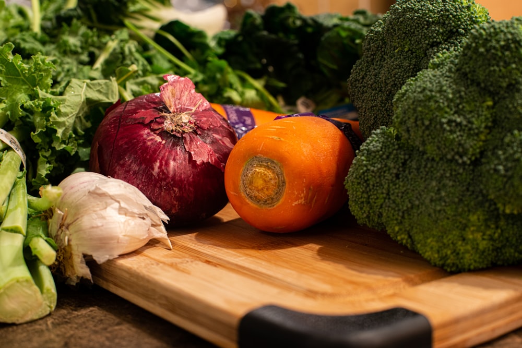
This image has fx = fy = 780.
the carrot at (289, 174) distance from viewpoint:
40.8 centimetres.
range to the red onion at (167, 150):
42.8 centimetres.
distance from camera to pixel (441, 235):
36.4 centimetres.
closer to viewer pixel (279, 276) vs pixel (276, 44):
Pixel (279, 276).
depth reading for pixel (204, 203):
44.0 centimetres.
pixel (441, 235) to the carrot at (289, 174) dist:
8.7 centimetres.
